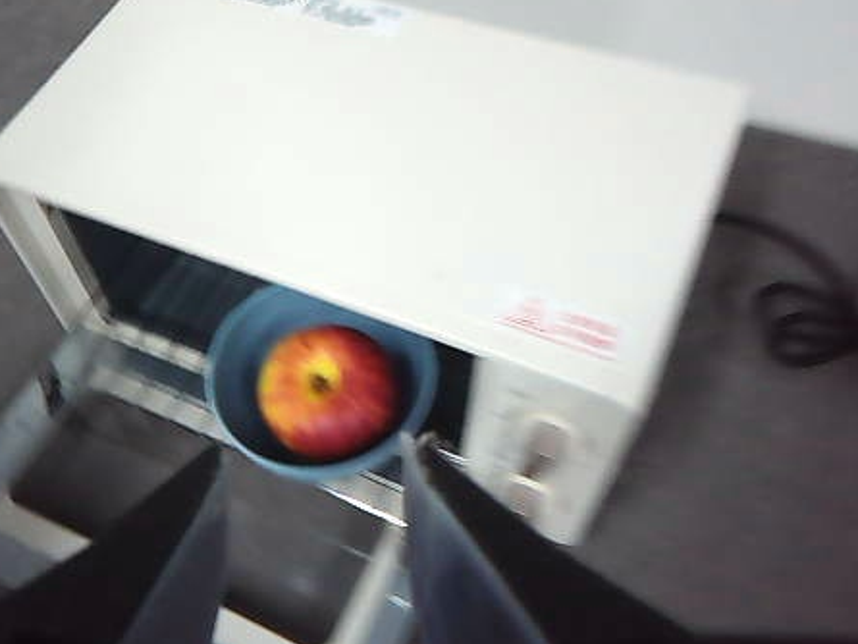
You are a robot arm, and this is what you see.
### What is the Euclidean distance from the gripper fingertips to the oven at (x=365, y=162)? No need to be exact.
32 cm.

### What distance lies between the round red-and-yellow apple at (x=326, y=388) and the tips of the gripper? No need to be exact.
31 cm.

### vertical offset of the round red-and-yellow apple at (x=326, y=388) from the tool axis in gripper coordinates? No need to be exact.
13 cm down.

